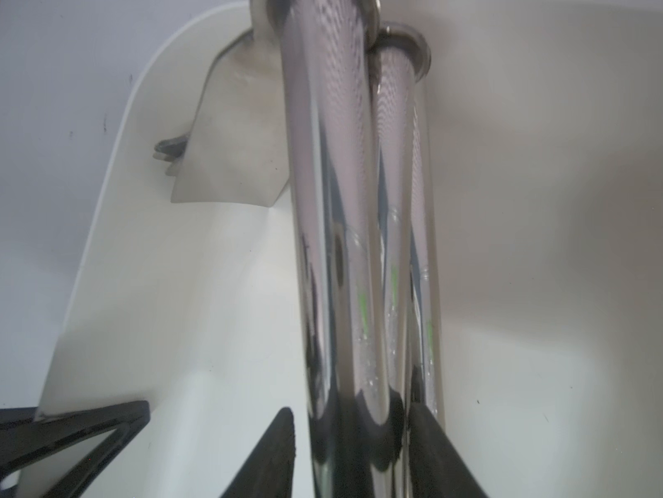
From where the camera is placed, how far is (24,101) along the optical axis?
0.911 feet

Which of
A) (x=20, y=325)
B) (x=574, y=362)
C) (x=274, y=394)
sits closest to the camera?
(x=574, y=362)

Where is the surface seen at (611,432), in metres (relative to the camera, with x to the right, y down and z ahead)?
(0.141, 0.086, 0.140)

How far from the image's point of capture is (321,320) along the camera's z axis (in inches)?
2.72

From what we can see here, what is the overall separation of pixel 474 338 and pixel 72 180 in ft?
1.135

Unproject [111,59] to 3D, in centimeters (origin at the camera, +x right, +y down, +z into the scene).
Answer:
(-20.2, -16.1, 25.5)

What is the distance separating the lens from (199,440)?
18.8 centimetres

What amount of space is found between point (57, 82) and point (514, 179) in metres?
0.402

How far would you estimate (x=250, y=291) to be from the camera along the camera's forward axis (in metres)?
0.190

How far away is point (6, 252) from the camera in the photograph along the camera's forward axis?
10.21 inches

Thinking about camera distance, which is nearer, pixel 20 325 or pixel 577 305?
pixel 577 305

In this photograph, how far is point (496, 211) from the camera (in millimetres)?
163

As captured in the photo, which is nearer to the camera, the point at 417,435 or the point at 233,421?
the point at 417,435

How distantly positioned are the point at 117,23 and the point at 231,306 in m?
0.272

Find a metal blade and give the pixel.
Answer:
(233, 142)

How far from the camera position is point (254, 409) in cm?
18.1

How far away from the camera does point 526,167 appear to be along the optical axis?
0.162 metres

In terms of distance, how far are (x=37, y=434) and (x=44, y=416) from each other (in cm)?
1.2
